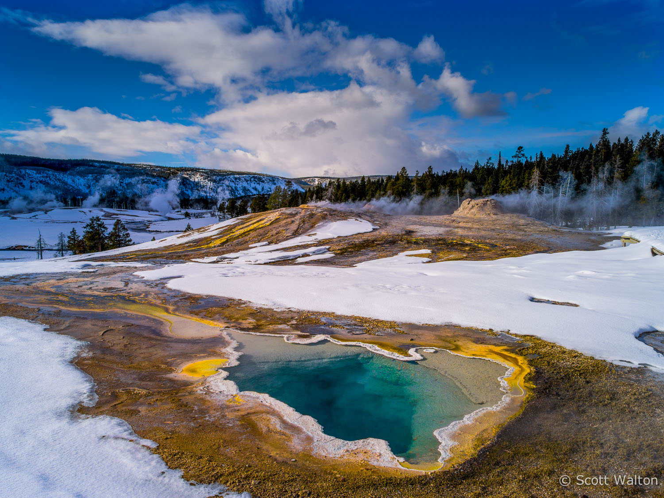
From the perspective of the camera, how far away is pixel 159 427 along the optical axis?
3797 millimetres

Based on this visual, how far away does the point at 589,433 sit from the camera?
370 cm

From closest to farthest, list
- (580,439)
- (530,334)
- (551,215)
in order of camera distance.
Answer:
(580,439) → (530,334) → (551,215)

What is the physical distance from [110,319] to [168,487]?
7.63 metres

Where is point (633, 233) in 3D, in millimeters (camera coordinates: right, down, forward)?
(20890, -1044, 21794)

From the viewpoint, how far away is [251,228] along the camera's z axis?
102ft

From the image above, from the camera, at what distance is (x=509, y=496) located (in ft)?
9.38

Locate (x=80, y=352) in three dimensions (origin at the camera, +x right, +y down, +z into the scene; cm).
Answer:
(-498, 205, 624)

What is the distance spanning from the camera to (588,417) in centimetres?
405

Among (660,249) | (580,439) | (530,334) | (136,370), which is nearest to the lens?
(580,439)

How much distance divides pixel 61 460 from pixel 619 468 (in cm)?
556

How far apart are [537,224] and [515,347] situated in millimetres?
29929

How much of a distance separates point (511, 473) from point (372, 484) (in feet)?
4.66

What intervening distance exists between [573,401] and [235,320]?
741cm

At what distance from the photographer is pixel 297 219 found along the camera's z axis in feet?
102

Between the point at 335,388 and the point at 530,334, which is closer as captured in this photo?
the point at 335,388

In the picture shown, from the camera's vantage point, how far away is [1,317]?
8.60 metres

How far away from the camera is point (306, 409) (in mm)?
4504

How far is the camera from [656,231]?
21.4m

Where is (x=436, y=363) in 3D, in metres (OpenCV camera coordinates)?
(1.96, 2.16, 5.91)

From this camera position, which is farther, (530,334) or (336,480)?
(530,334)

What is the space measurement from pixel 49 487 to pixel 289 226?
27408 millimetres
